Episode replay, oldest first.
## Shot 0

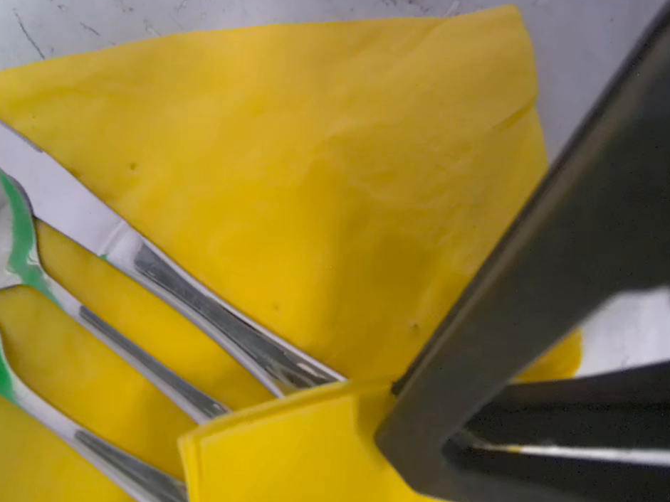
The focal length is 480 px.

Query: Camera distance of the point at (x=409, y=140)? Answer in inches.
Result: 5.4 inches
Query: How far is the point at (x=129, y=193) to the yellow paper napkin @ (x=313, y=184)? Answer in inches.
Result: 2.0 inches
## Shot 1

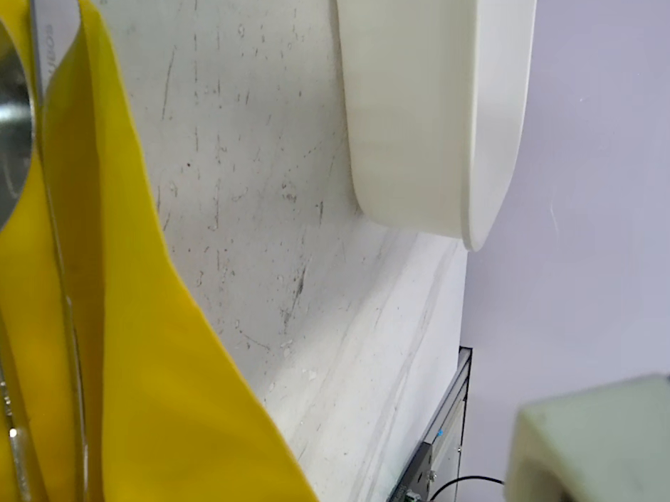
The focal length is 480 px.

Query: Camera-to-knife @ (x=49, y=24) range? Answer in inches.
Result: 4.3 inches
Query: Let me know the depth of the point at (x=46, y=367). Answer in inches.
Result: 4.4 inches
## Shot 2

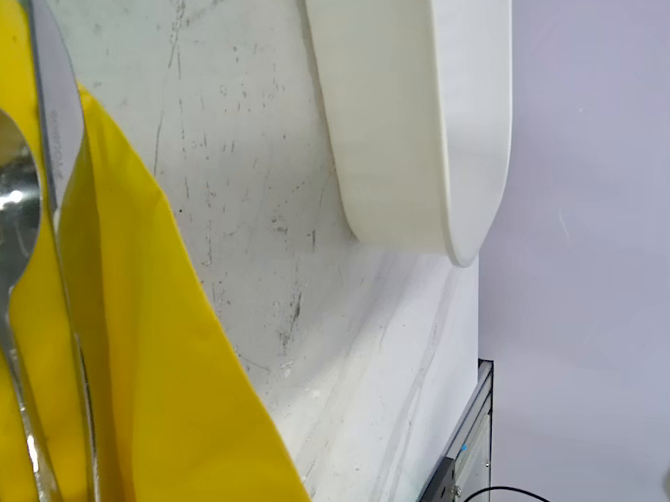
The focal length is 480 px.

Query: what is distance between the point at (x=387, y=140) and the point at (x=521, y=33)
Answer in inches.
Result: 16.6 inches
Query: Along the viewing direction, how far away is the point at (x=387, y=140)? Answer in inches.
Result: 10.1 inches
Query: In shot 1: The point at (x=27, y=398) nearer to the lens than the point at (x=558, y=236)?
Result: Yes
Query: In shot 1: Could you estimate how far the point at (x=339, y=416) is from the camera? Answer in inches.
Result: 12.0 inches
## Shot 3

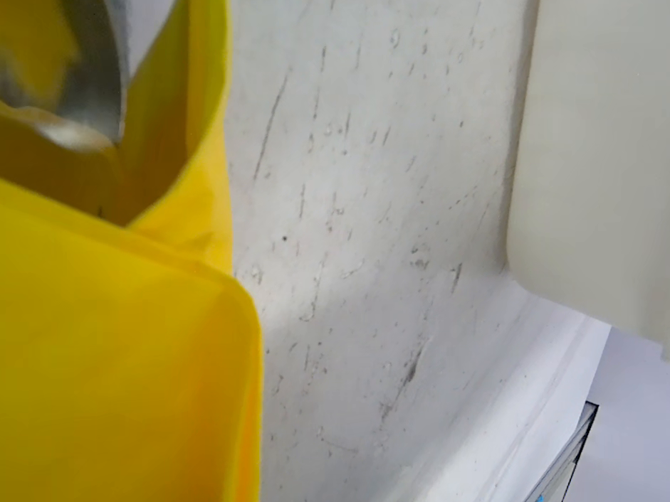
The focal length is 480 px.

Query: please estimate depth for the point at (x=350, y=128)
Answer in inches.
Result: 4.8 inches
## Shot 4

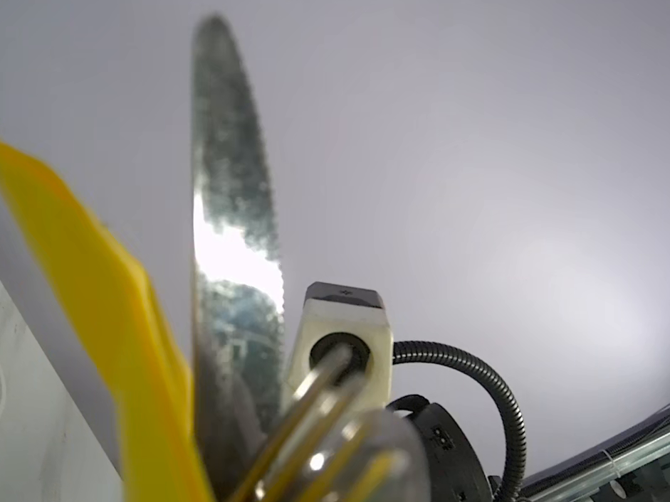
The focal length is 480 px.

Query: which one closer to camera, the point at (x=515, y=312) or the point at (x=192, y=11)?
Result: The point at (x=192, y=11)
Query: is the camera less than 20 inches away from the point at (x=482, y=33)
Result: No
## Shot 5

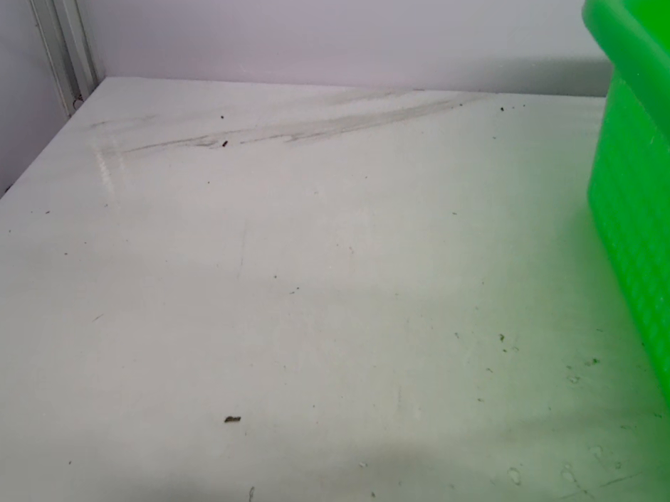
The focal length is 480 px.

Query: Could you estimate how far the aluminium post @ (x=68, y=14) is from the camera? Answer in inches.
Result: 15.1 inches
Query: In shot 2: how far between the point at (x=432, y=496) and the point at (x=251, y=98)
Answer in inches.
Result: 16.1 inches
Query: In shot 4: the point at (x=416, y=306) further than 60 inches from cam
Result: No
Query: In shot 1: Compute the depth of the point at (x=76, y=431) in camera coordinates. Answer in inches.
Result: 4.7 inches
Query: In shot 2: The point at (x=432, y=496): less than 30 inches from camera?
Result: Yes
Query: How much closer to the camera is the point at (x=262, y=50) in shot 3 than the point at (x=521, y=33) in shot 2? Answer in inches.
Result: 20.2 inches
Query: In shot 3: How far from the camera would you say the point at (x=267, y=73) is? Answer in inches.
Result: 3.8 inches
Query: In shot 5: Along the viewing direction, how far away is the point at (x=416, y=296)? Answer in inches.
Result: 9.4 inches
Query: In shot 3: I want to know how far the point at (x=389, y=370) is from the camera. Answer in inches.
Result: 6.8 inches
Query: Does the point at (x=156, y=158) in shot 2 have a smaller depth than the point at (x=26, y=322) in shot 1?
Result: No
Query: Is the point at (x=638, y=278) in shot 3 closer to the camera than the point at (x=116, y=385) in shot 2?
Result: No
